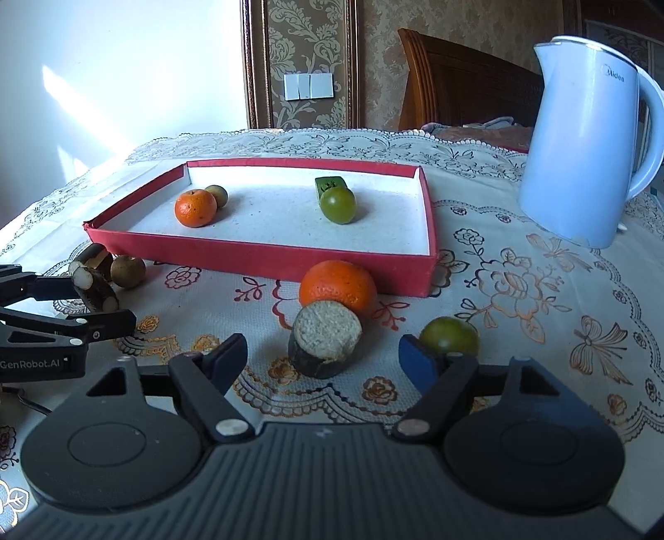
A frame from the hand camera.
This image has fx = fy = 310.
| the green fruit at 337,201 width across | 31 millimetres |
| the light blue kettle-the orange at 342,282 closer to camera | the orange |
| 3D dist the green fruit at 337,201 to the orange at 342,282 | 120 millimetres |
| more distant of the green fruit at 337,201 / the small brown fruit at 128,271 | the green fruit |
